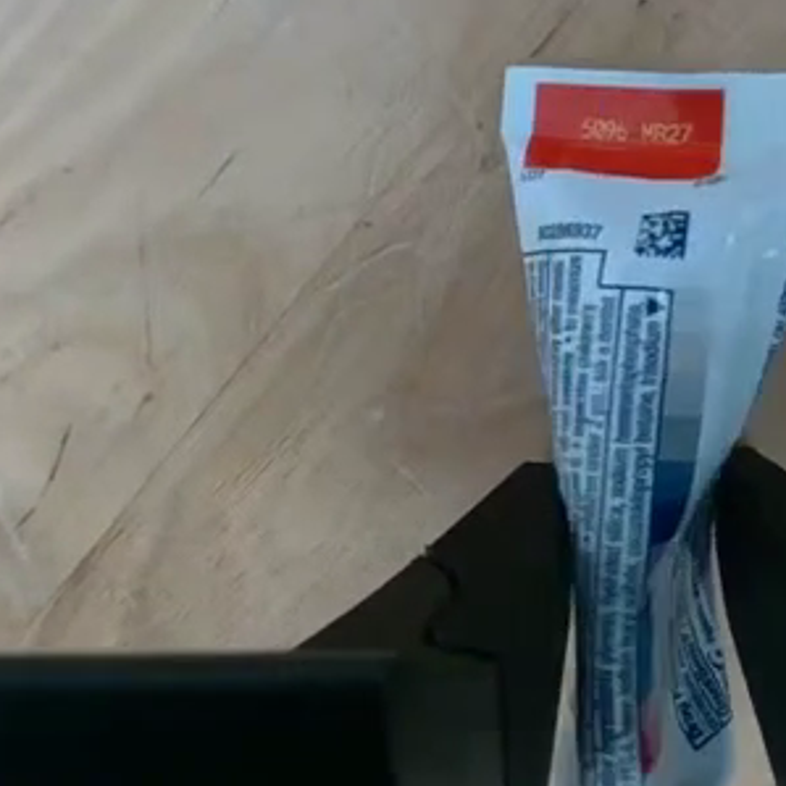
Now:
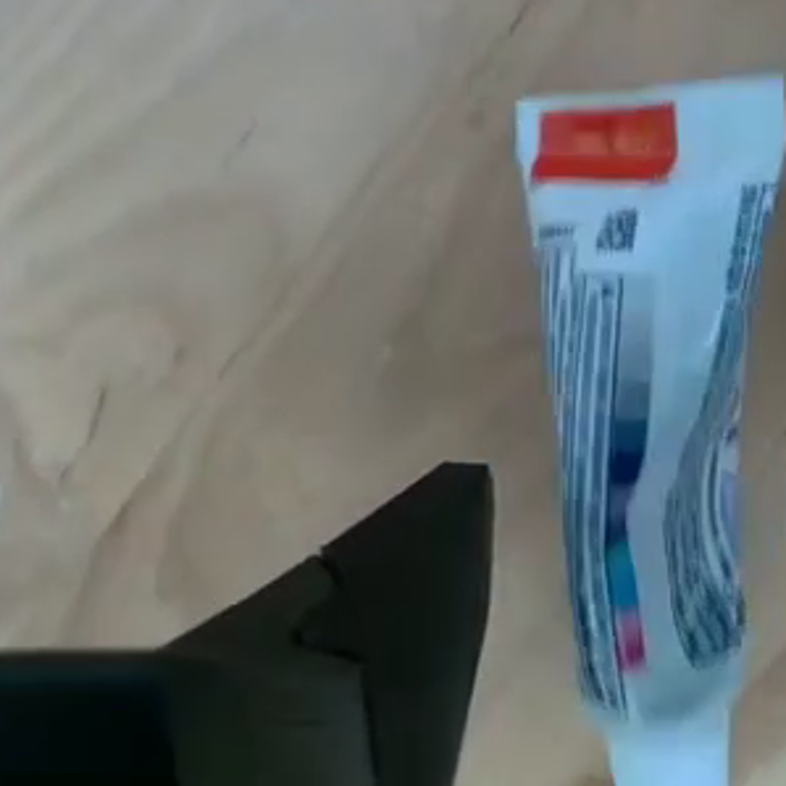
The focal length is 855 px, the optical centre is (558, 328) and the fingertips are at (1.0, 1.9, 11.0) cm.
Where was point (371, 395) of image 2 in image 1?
[358, 458]
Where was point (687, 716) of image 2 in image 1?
out of view
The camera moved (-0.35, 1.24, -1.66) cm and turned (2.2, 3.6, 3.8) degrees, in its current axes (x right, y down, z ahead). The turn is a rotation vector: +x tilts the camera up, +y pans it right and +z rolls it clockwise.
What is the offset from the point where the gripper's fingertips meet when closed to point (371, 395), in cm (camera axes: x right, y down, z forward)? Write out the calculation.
Same point in image 1: (358, 458)
Lens distortion: small
Corrected for the turn = (358, 458) rotated by (-2.2, -3.6, -3.8) degrees = (309, 509)
Disparity in y = 509 - 395 = 114 px
Pixels from centre = 509 - 328 = 181 px
Depth = (focal length * move down - pixels from centre * move ahead) / disparity = (855 * 1.24 - 181 * (-1.66)) / 114 = (1060.2 - (-300.46)) / 114 = 1360.66 / 114 = 11.9 cm
Right of the camera = (x - centre x) * depth / focal length = (371 - 558) * 11.9 / 855 = -2.6 cm
Down from the camera = (y - centre y) * depth / focal length = (395 - 328) * 11.9 / 855 = 0.9 cm
From the fingertips = (right, down, depth) - fingertips = (-2.6, 0.9, 11.9) - (1.0, 1.9, 11.0) = (-3.6, -1.0, 0.9) cm
If I closed now, would that point be between the fingertips? maybe
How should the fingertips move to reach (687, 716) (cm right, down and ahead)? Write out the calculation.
Same point in image 1: out of view, so can't triangulate
Estimated depth ~ 11.3 cm
Right of the camera = (x - centre x) * depth / focal length = (687 - 558) * 11.3 / 855 = 1.7 cm
Down from the camera = (y - centre y) * depth / focal length = (716 - 328) * 11.3 / 855 = 5.1 cm
From the fingertips = (right, down, depth) - fingertips = (1.7, 5.1, 11.3) - (1.0, 1.9, 11.0) = (0.7, 3.2, 0.3) cm
If I closed now, would that point be between the fingertips? no
